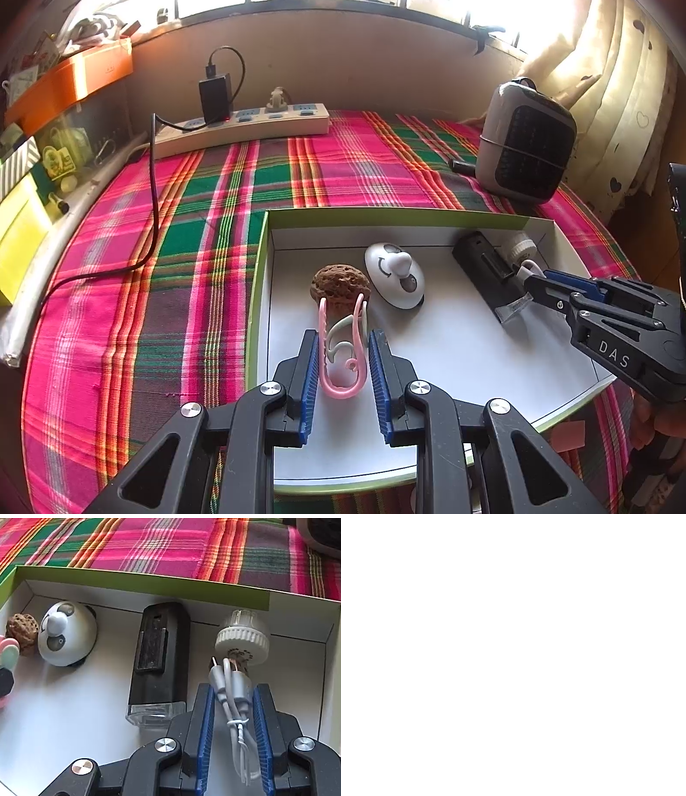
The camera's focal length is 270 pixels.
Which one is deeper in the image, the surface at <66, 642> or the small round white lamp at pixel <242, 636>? the surface at <66, 642>
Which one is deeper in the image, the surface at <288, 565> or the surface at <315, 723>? the surface at <288, 565>
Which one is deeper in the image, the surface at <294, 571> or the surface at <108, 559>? the surface at <108, 559>
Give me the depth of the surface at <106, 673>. 16.2 centimetres
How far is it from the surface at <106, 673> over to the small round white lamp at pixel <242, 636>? 8.4 centimetres
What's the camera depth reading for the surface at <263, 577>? 17.7 centimetres
